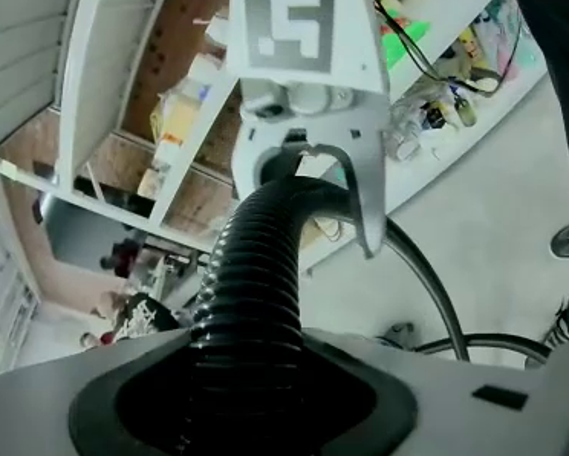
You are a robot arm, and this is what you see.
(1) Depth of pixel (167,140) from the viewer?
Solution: 72.5cm
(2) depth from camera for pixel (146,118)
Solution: 114.7cm
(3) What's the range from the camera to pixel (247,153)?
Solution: 17.1cm
